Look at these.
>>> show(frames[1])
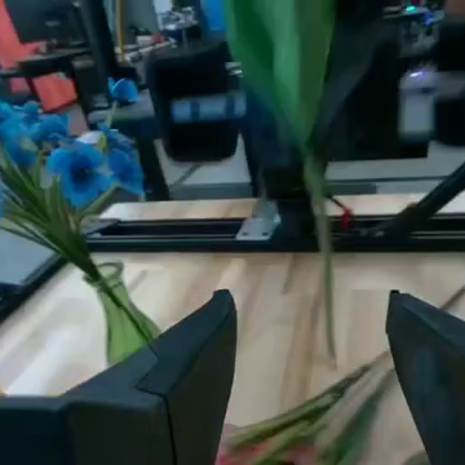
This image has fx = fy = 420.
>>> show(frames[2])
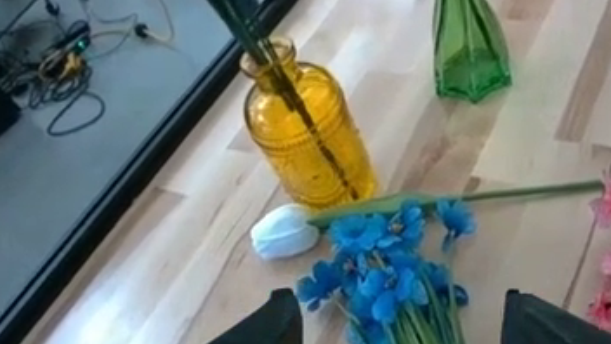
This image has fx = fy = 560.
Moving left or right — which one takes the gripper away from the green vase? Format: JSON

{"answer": "left"}

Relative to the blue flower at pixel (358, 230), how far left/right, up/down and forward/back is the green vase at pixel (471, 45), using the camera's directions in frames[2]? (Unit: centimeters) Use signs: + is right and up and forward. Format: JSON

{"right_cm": 8.2, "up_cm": 13.2, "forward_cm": 7.5}

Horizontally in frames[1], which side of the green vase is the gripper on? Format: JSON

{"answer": "right"}

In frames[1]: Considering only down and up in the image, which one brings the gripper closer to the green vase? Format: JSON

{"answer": "down"}

